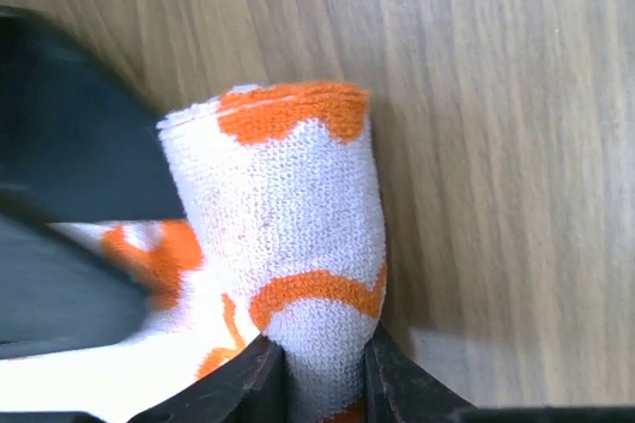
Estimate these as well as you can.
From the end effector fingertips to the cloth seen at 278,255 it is 4.4 cm.
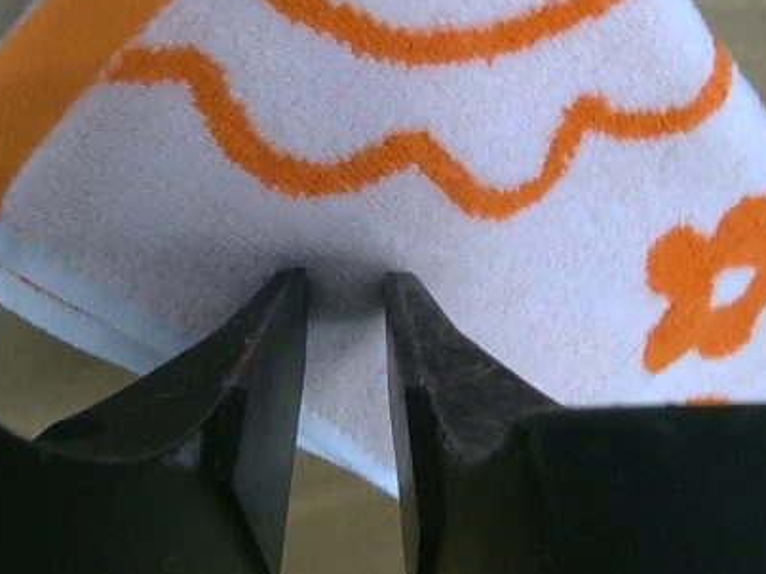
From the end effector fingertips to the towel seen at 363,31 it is 5.0 cm.
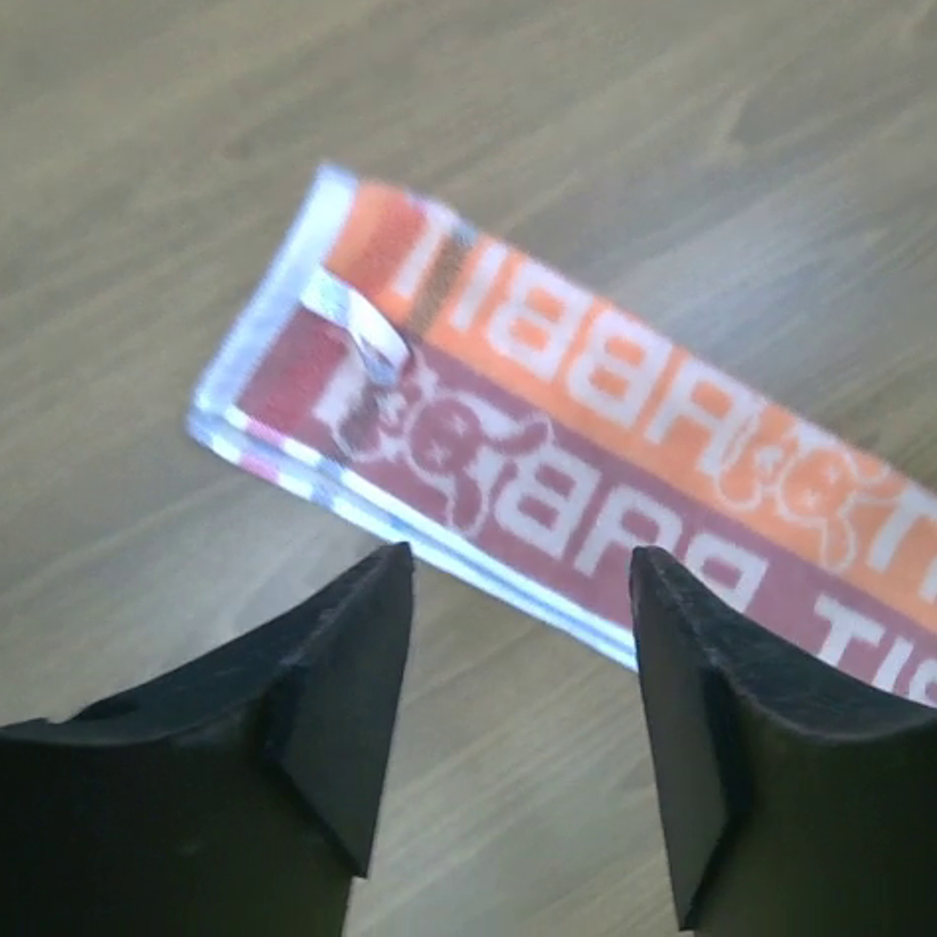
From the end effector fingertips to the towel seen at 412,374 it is 18.6 cm.
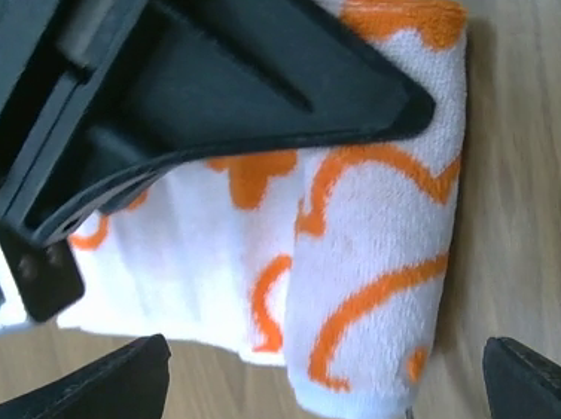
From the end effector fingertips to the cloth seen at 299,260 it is 5.4 cm.
